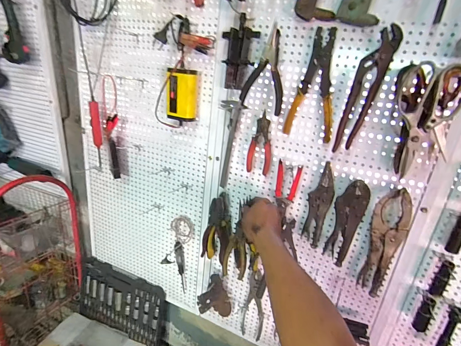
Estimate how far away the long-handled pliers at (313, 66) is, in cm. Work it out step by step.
Edges: (335, 27), (284, 133)
Real size parallel to the image plane ≈ 24.5 cm
Size in pixels = √((335 - 284)² + (133 - 27)²) = 118 px
Focal length ≈ 270 px
Distance from the camera = focal length · real size / size in pixels = 270 · 24.5 / 118 = 56.1 cm
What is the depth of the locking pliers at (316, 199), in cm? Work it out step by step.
Edges: (330, 163), (306, 235)
Real size parallel to the image plane ≈ 17.7 cm
Size in pixels = √((330 - 306)² + (235 - 163)²) = 76 px
Distance from the camera = focal length · real size / size in pixels = 270 · 17.7 / 76 = 62.9 cm
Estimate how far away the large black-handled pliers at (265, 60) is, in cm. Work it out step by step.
Edges: (274, 23), (278, 115)
Real size parallel to the image plane ≈ 19.0 cm
Size in pixels = √((278 - 274)² + (115 - 23)²) = 92 px
Distance from the camera = focal length · real size / size in pixels = 270 · 19.0 / 92 = 55.8 cm
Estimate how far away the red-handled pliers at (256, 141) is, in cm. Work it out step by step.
Edges: (269, 120), (262, 174)
Real size parallel to the image plane ≈ 13.0 cm
Size in pixels = √((269 - 262)² + (174 - 120)²) = 54 px
Distance from the camera = focal length · real size / size in pixels = 270 · 13.0 / 54 = 65.0 cm
